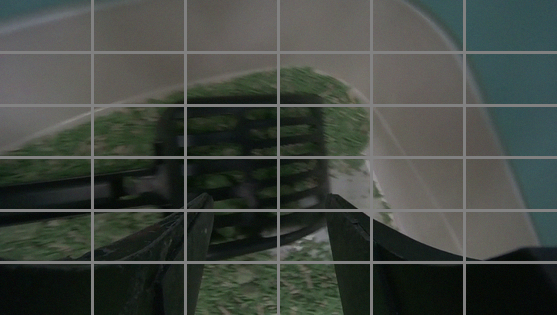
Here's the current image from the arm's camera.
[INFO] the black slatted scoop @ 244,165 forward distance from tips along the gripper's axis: 1.1 in
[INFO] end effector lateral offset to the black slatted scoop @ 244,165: Left: 0.7 in
